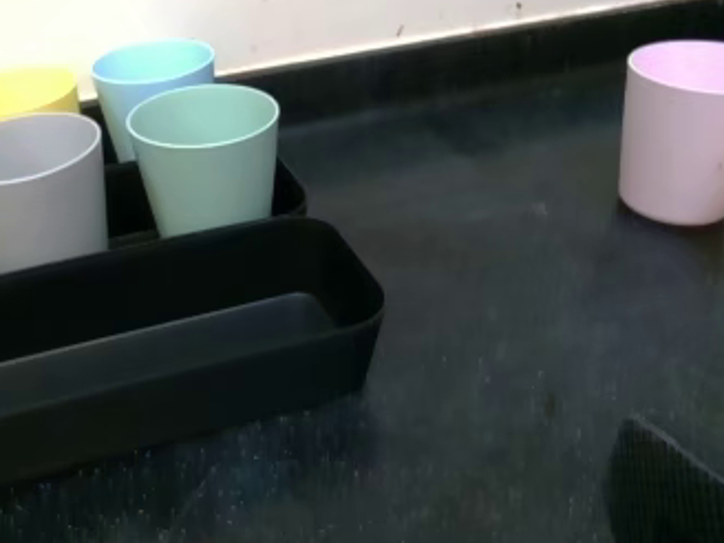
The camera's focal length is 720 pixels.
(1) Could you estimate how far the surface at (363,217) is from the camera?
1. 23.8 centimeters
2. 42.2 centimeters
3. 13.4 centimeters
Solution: 2
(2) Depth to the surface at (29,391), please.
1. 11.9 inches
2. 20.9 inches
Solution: 1
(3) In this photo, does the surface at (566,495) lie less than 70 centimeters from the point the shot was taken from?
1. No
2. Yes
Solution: 2
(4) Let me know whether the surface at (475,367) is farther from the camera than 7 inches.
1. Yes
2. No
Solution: 1
